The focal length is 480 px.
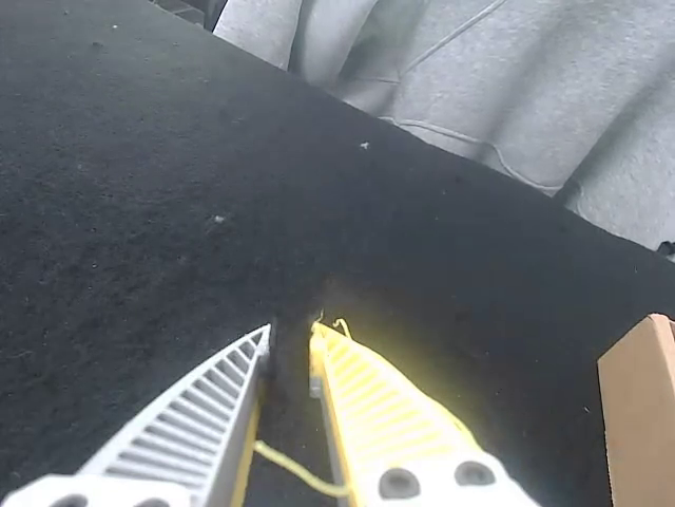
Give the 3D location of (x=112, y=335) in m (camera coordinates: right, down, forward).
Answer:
(-0.096, 0.039, 0.216)

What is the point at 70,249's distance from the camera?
240 mm

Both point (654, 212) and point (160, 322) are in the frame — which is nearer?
point (160, 322)

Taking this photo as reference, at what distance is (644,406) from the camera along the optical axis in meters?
0.237

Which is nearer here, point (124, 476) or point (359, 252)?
point (124, 476)

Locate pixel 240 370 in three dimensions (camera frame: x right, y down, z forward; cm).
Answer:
(-2.1, 3.0, 11.9)

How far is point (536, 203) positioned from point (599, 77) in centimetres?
20.1

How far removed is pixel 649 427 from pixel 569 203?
16.30 inches

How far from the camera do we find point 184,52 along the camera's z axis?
398mm

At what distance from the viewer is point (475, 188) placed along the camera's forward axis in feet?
1.276

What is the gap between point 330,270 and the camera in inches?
11.08

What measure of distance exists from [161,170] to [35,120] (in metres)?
0.082

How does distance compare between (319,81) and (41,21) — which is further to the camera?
(319,81)

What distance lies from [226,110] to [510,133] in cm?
35.4

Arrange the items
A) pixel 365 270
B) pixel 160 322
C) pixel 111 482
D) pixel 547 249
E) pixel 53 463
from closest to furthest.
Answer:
pixel 111 482 → pixel 53 463 → pixel 160 322 → pixel 365 270 → pixel 547 249

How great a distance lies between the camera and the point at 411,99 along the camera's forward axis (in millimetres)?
573

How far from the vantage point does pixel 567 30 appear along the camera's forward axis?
0.488 meters

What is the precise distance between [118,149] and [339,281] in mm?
160

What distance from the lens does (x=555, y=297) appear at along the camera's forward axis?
1.068 ft

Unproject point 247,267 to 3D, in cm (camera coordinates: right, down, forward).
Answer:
(-4.4, 1.1, 26.5)

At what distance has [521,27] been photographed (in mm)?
496

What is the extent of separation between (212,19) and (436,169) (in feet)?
1.038

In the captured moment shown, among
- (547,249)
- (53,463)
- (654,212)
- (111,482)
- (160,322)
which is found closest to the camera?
(111,482)
